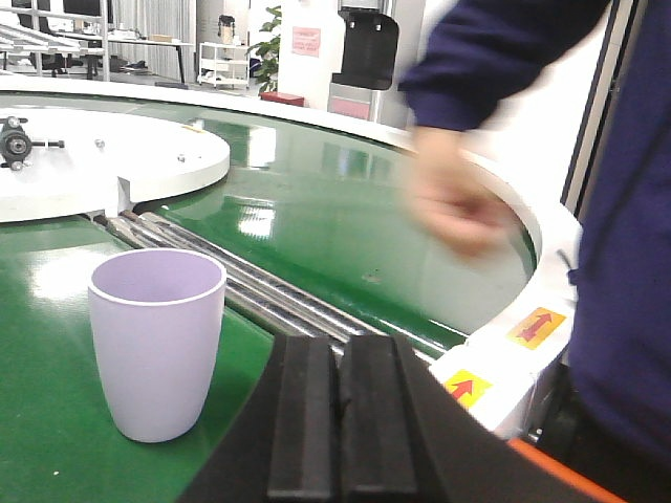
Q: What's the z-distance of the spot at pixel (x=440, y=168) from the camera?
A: About 413 mm
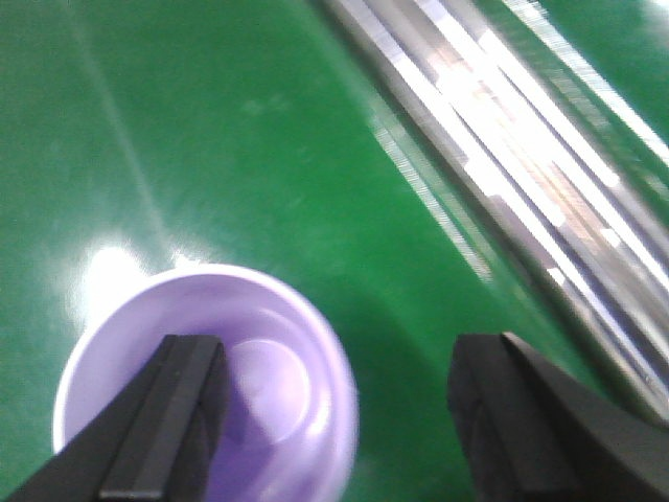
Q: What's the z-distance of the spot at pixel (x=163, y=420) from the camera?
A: About 86 mm
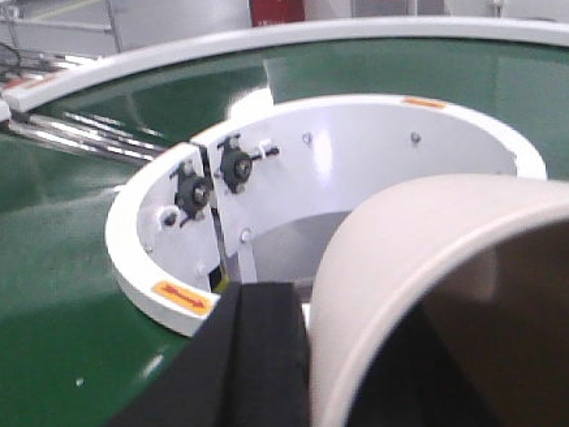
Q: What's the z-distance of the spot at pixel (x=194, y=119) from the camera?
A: About 1231 mm
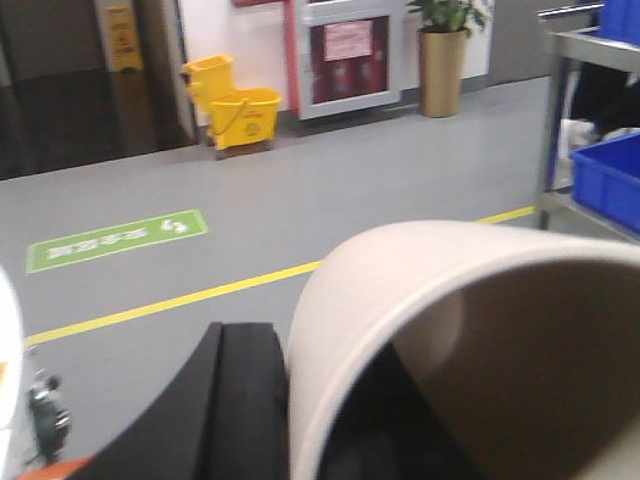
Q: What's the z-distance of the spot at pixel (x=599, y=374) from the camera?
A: About 132 mm
